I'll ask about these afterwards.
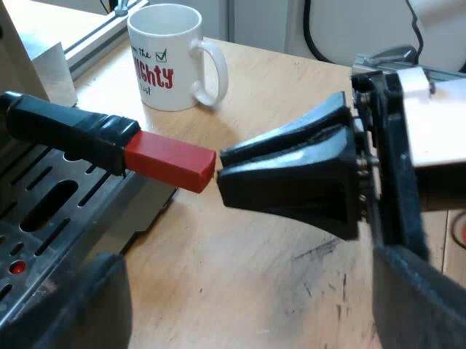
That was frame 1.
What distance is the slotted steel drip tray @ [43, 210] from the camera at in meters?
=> ~0.339 m
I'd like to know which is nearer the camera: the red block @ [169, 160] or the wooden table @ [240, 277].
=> the red block
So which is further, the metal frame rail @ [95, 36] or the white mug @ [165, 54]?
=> the metal frame rail
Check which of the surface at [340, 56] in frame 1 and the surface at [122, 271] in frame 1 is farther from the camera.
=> the surface at [340, 56] in frame 1
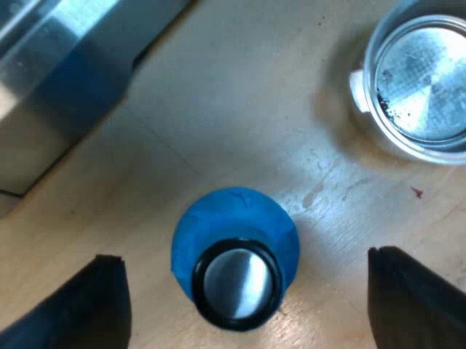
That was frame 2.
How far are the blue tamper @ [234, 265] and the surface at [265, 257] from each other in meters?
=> ~0.008 m
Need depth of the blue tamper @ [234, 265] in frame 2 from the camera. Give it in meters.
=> ~0.113 m
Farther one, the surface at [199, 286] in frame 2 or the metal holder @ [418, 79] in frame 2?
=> the metal holder @ [418, 79] in frame 2
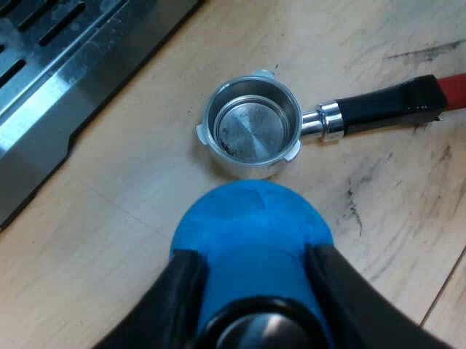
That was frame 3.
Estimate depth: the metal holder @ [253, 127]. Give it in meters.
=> ~0.281 m
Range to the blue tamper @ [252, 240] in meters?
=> ~0.112 m
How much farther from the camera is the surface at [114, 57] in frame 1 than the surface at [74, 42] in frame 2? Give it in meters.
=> 0.481 m
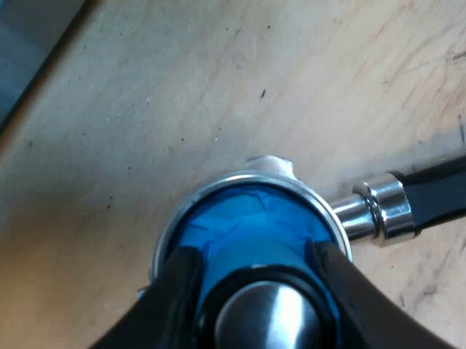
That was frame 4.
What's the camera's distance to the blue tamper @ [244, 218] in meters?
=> ~0.122 m
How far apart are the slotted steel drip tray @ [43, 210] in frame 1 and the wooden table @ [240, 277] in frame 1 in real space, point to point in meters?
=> ~0.161 m
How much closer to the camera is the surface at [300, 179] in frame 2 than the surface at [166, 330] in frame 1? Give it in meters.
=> 0.142 m
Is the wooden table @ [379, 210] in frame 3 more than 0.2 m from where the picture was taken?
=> yes
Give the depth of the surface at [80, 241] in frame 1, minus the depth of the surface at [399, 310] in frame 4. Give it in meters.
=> 0.229 m
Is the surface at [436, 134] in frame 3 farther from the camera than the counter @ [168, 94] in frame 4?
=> yes
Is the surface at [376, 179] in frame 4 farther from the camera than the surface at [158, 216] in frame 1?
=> no
